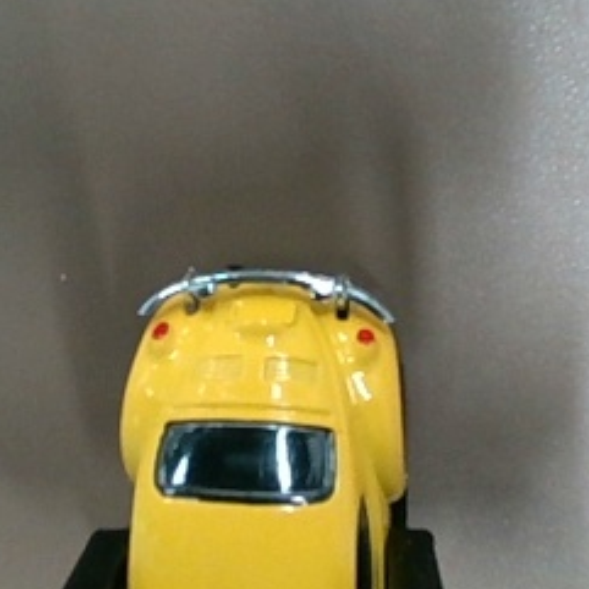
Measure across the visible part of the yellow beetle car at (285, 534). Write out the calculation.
Actual size ≈ 3.7 cm
Endpoints: (133, 534), (384, 534)
Size in the image = 384 - 133 = 251 px
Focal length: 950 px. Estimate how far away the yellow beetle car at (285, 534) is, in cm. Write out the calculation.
Depth = focal length × actual size / size in the image = 950 × 3.7 / 251 = 14.0 cm
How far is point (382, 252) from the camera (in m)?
0.16
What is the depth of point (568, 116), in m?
0.15
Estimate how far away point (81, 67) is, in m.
0.15
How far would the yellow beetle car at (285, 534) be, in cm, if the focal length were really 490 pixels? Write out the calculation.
Depth = focal length × actual size / size in the image = 490 × 3.7 / 251 = 7.2 cm
